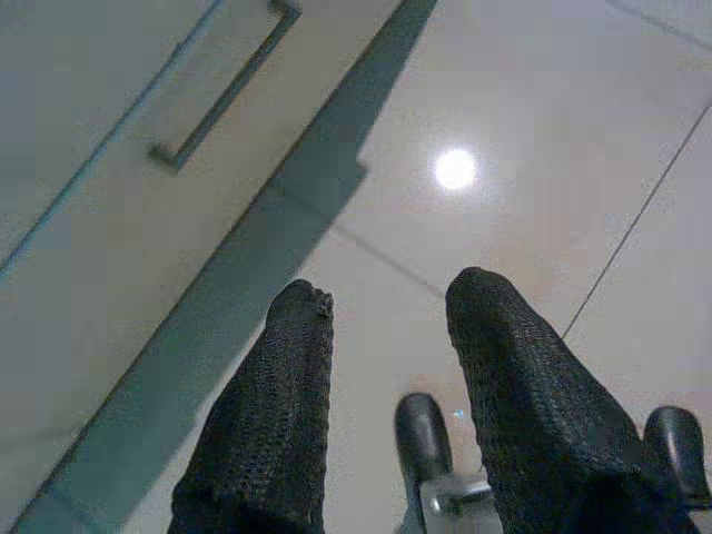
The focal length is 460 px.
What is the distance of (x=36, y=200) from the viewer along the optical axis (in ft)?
1.021

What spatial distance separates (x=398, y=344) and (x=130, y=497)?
443 millimetres

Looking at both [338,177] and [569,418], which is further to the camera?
[338,177]

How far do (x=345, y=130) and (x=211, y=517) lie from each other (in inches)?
26.52

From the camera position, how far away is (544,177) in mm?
674

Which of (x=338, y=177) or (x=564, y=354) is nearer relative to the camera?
(x=564, y=354)

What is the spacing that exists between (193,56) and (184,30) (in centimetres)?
2.4

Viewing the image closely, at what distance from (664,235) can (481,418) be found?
2.362 ft

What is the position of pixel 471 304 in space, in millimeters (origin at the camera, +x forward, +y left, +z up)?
(88, -22, -7)

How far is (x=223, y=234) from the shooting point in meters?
0.613

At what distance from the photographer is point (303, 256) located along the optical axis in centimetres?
67.9

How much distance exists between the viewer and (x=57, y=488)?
25.84 inches

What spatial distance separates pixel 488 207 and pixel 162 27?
1.612ft

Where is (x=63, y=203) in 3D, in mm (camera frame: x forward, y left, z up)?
(328, 216, 46)

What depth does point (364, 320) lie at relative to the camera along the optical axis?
65.4 centimetres

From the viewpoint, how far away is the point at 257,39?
40.1cm

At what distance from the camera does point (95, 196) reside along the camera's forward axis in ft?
1.151

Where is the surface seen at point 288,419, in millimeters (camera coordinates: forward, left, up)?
(67, 11, -23)

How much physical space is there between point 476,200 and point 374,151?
172 mm

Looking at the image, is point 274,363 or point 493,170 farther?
point 493,170

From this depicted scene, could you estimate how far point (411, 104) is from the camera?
2.308 ft
